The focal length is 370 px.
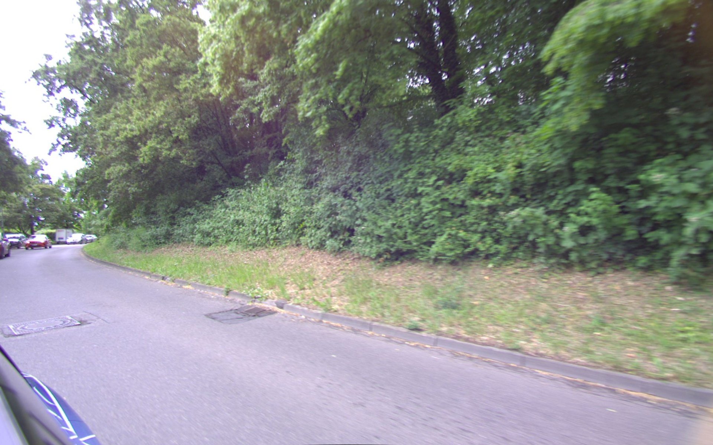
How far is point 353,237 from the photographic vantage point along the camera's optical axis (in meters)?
8.78

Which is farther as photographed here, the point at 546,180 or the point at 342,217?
the point at 342,217

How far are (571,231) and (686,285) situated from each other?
4.30 feet

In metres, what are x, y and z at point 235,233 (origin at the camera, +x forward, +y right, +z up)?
(11.59, -3.60, -0.36)

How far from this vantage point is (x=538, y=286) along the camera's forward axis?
17.1ft

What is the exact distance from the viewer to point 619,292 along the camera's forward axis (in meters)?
4.63

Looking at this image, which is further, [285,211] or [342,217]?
[285,211]

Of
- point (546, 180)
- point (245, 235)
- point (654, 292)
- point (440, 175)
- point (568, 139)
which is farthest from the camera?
point (245, 235)

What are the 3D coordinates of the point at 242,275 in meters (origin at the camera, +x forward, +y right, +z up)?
(8.81, -2.58, -1.26)

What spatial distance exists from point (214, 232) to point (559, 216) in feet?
39.1

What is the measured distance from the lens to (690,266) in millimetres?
4090

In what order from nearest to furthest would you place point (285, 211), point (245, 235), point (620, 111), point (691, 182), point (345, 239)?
point (691, 182) → point (620, 111) → point (345, 239) → point (285, 211) → point (245, 235)

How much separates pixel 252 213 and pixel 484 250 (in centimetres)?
891

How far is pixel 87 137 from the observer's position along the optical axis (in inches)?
824

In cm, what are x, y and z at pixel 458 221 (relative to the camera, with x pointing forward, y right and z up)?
(656, 190, -1)

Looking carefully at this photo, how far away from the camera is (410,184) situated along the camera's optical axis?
23.3 ft

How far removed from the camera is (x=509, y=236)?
6.03 meters

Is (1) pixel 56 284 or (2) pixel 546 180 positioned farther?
(1) pixel 56 284

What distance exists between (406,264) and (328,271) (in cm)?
177

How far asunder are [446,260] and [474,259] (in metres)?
0.50

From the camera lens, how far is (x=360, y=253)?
26.0ft

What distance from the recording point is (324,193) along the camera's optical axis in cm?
1017

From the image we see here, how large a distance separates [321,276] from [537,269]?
4.09 m
